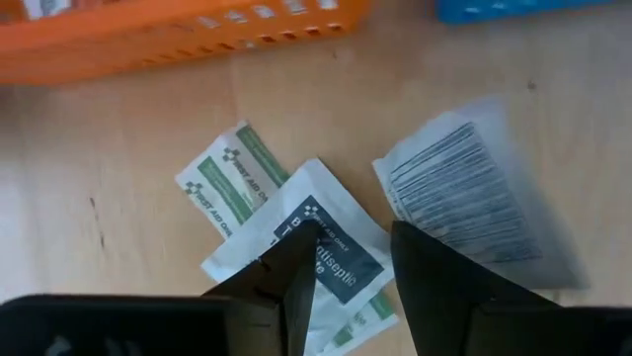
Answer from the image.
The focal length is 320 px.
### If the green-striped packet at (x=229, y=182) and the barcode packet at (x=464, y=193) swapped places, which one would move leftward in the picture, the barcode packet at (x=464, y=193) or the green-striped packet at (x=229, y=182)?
The barcode packet

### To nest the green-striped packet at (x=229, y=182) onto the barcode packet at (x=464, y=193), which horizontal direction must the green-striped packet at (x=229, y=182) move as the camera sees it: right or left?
Right

